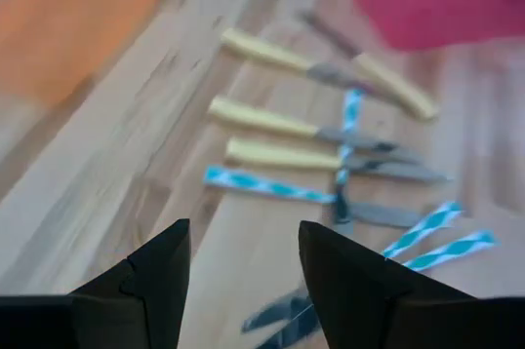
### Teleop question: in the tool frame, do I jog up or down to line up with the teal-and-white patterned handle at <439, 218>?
Move down.

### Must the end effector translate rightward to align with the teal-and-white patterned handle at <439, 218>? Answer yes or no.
yes

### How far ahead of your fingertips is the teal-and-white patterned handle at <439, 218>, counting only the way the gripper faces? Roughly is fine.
That'd be 16 cm.

